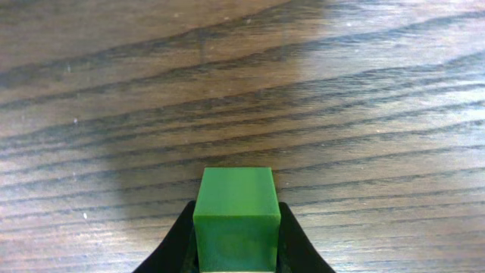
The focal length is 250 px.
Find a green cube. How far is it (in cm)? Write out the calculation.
Pixel: (236, 213)
Edge pixels: (194, 219), (280, 219)
Apparent size = 280 - 194 = 86 px
Actual size ~ 2.5 cm
Distance = focal length * actual size / apparent size = 250 * 2.5 / 86 = 7.3 cm
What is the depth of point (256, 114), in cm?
8.7
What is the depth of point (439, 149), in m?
0.09
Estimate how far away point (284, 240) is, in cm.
6.6
